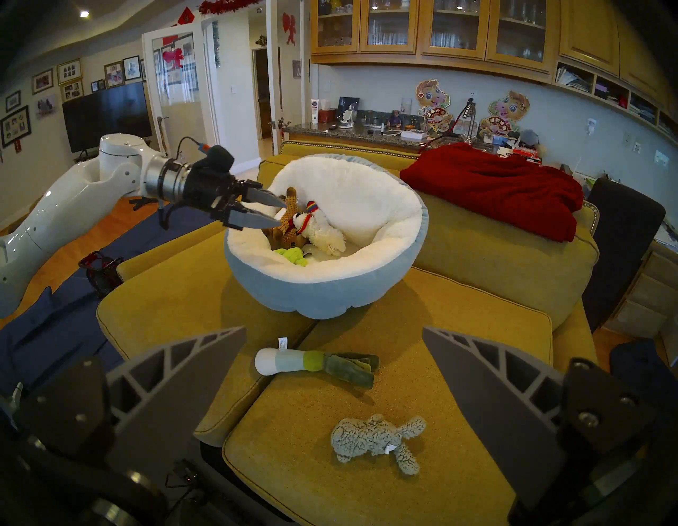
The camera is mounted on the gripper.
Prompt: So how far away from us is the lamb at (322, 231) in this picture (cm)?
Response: 66.9 cm

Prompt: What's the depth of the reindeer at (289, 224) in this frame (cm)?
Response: 69.7 cm

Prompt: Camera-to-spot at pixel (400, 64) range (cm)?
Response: 172.1 cm

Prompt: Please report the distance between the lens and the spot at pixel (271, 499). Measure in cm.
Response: 38.3 cm

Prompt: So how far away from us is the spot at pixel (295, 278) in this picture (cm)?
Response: 47.7 cm

